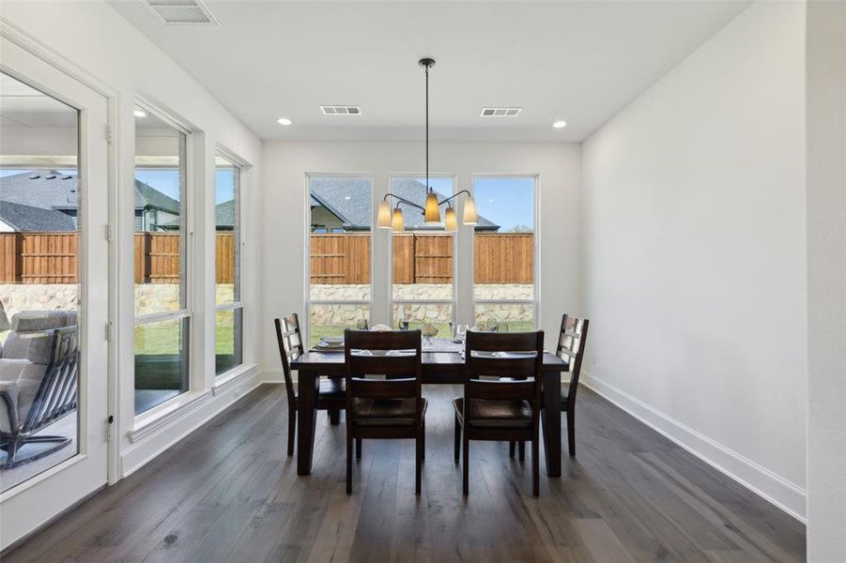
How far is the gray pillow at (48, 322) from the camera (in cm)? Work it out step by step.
Edges: (11, 322), (77, 318)
Actual size ≈ 35.0 cm
Apparent size = sqrt((77 - 11)^2 + (322 - 318)^2) = 66 px
Focal length ≈ 430 px
Depth = focal length * actual size / apparent size = 430 * 35.0 / 66 = 228.0 cm
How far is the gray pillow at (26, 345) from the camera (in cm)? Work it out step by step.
Edges: (0, 349), (51, 349)
Actual size ≈ 26.6 cm
Apparent size = 51 - 0 = 51 px
Depth = focal length * actual size / apparent size = 430 * 26.6 / 51 = 224.3 cm
